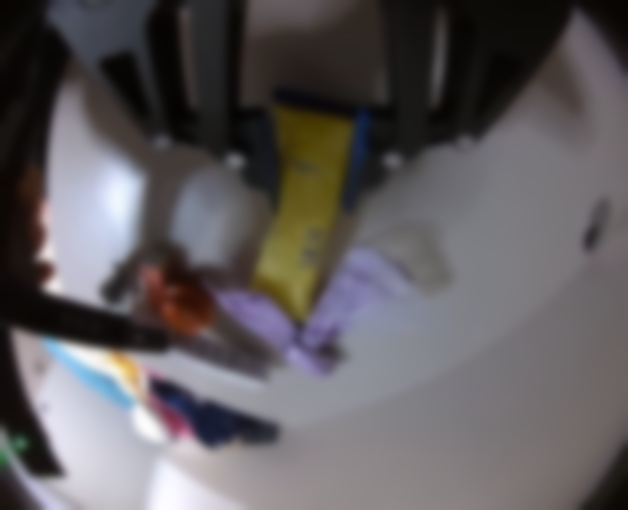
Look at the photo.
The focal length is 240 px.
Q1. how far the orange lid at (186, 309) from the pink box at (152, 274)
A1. Roughly 1.5 in

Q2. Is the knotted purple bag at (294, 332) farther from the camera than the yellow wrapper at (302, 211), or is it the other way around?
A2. The knotted purple bag

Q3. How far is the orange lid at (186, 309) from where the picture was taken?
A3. Roughly 6.0 in

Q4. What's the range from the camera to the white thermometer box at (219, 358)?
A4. Roughly 7.8 in

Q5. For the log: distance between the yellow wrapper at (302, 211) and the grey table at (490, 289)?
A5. Roughly 6.8 in

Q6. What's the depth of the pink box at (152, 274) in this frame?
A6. Roughly 6.0 in

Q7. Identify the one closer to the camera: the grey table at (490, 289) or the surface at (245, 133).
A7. The surface at (245, 133)

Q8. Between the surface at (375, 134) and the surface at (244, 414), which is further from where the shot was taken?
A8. The surface at (244, 414)

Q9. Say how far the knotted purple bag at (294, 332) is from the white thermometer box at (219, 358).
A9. Roughly 3.1 in

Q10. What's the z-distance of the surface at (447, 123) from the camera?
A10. Roughly 2.4 in

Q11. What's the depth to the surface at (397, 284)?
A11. Roughly 6.5 in

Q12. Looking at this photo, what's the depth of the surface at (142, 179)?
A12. Roughly 5.0 in

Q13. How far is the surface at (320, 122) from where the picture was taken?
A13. Roughly 3.4 in

